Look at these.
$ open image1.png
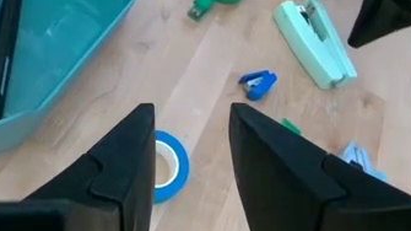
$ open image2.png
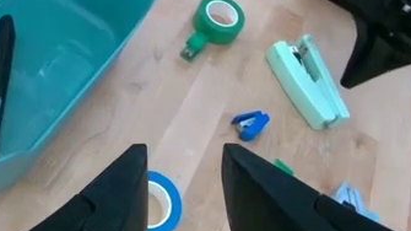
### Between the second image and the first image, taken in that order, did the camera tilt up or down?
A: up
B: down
B

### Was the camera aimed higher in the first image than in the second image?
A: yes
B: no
B

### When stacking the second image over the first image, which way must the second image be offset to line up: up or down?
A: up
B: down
A

